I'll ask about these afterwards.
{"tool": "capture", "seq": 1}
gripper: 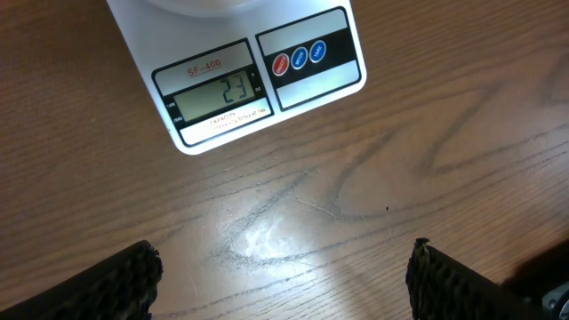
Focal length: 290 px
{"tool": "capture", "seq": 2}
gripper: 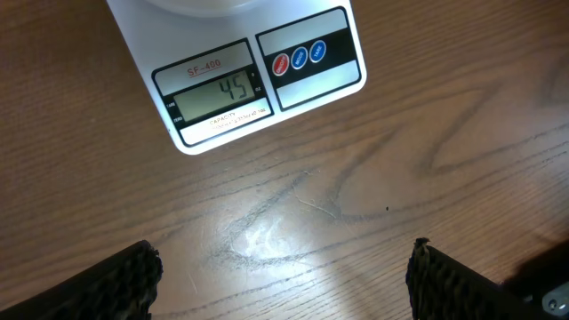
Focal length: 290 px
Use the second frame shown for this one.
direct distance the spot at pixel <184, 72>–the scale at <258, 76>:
4.9 cm
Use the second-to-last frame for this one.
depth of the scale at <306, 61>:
20.6 cm
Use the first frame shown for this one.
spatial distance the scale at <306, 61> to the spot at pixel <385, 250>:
18.1 cm
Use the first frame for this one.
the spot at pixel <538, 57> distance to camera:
26.7 cm
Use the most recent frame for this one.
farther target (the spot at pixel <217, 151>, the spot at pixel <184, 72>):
The spot at pixel <217, 151>
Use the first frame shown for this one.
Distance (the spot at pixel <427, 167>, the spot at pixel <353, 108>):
9.0 cm
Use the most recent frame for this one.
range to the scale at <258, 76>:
20.0 cm
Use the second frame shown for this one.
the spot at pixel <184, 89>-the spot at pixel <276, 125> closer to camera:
The spot at pixel <184, 89>
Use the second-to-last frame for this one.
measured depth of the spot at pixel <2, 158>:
19.3 cm
